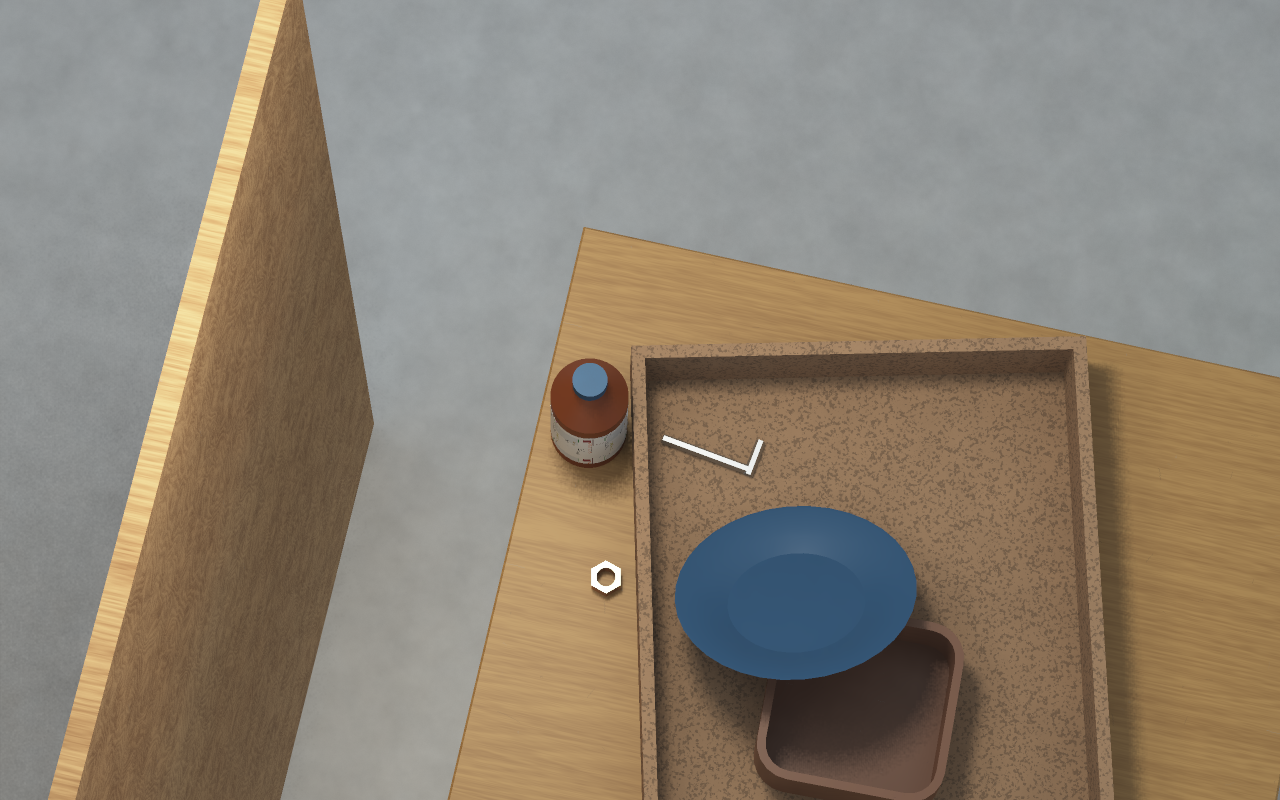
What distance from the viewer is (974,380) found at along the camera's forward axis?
3.57 meters

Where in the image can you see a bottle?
(589,412)

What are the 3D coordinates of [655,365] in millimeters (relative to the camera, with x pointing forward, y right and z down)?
(3519, 14, -30)

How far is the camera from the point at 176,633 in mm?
3309

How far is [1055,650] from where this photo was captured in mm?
3504

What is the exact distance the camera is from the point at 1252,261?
4547mm

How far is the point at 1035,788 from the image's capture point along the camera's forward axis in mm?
3470

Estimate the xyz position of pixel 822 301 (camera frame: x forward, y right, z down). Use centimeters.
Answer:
(359.2, 16.4, -8.9)

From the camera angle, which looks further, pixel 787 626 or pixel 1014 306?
pixel 1014 306

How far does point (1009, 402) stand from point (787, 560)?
10.16 inches

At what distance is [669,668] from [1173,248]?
1273mm

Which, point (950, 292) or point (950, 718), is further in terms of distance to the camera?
point (950, 292)

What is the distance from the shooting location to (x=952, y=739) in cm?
348.1

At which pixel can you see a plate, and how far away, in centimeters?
[795,592], 345.3 centimeters

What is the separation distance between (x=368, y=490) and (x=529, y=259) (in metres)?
0.33

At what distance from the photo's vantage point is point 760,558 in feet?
11.44

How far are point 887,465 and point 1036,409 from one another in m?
0.14

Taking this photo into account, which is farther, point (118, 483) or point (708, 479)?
point (118, 483)

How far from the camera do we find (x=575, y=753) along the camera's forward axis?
136.78 inches
